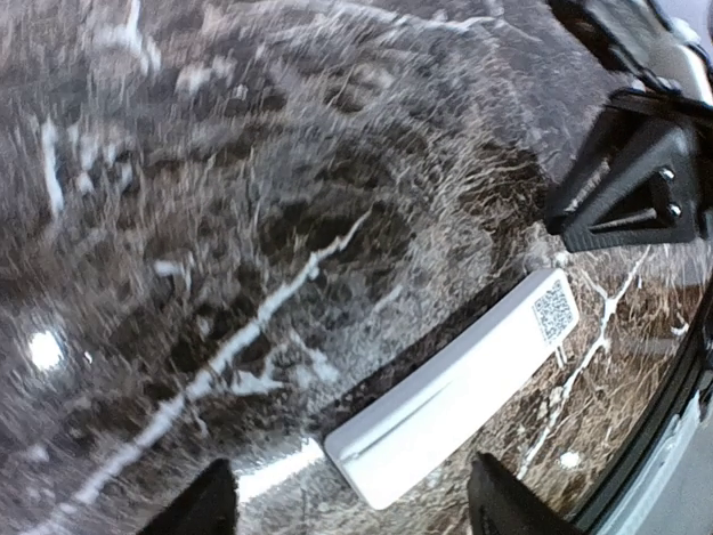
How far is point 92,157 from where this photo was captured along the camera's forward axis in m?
0.126

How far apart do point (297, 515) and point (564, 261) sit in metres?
0.205

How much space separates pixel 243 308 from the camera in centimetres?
14.5

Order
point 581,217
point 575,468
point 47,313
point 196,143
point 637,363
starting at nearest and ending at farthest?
point 47,313 → point 196,143 → point 581,217 → point 575,468 → point 637,363

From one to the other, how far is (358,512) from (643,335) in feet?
0.871

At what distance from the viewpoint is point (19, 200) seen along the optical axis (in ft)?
0.369

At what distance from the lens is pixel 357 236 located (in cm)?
16.8

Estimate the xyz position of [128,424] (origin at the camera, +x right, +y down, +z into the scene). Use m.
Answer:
(-0.086, 0.059, 0.122)

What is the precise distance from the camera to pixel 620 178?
152mm

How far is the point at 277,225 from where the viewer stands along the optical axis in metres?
0.154

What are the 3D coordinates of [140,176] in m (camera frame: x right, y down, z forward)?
(-0.084, -0.036, 0.134)

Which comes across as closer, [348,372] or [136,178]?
[136,178]

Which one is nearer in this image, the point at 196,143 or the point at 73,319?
the point at 73,319

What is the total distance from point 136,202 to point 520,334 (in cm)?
17.6

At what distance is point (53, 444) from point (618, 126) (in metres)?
0.302

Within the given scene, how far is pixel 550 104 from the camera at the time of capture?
0.780 ft

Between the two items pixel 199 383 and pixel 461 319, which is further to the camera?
pixel 461 319

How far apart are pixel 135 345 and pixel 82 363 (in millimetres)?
23

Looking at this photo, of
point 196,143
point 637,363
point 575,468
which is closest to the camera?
point 196,143

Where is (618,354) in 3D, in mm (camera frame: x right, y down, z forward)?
(195, 64, 242)

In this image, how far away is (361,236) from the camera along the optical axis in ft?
0.552

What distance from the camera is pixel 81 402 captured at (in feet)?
0.380

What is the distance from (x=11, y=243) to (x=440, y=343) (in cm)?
19.1
